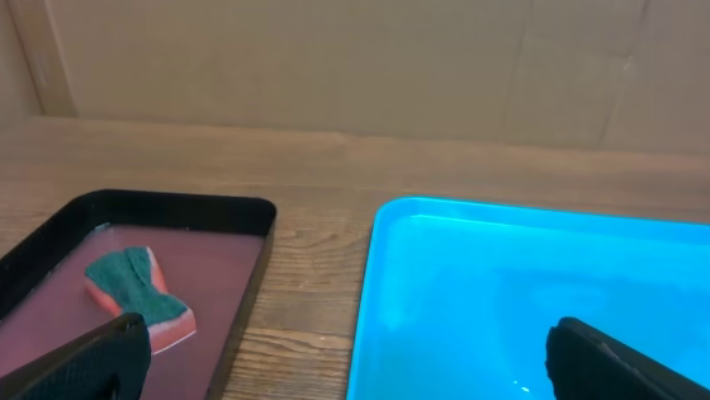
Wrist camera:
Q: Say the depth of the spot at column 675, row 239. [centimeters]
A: about 40.9 centimeters
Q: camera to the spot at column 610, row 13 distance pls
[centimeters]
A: about 52.8 centimeters
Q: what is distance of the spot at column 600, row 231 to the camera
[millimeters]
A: about 418 millimeters
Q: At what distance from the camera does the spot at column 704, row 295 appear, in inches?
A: about 13.7 inches
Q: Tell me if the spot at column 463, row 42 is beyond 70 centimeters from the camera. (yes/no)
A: no
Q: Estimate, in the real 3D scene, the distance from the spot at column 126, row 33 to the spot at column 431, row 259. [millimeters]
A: about 555 millimeters
